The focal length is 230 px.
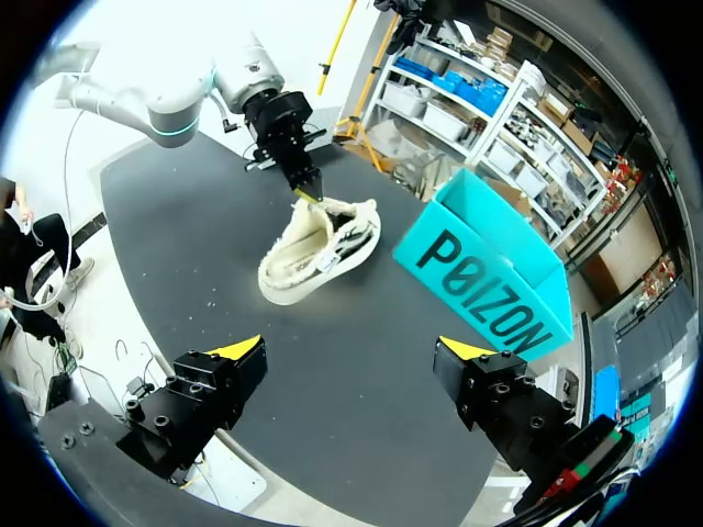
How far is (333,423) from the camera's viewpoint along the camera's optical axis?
249 mm

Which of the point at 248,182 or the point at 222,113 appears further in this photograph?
the point at 248,182

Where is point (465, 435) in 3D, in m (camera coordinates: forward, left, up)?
(0.273, -0.190, -0.294)

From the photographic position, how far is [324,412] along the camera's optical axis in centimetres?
25.6

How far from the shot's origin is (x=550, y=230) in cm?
175.3

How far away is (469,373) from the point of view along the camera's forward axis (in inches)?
3.05

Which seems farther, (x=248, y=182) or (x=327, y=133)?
(x=327, y=133)

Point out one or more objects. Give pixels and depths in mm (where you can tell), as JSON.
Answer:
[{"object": "sneaker", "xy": [313, 247]}, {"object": "teal shoebox", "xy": [483, 276], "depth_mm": 348}]

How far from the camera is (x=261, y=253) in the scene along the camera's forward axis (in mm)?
370

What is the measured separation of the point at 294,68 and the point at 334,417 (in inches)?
86.41

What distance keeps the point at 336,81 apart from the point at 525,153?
1.945 meters

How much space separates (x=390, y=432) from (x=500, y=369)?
0.916 ft

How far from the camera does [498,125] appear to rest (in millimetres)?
1472

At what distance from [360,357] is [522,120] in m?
2.261

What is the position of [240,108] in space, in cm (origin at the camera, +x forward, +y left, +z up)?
(25.6, 16.5, 22.4)

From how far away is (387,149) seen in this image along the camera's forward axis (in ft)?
7.637

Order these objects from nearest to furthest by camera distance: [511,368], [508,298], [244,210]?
[511,368]
[508,298]
[244,210]

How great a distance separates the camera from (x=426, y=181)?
170.8 centimetres
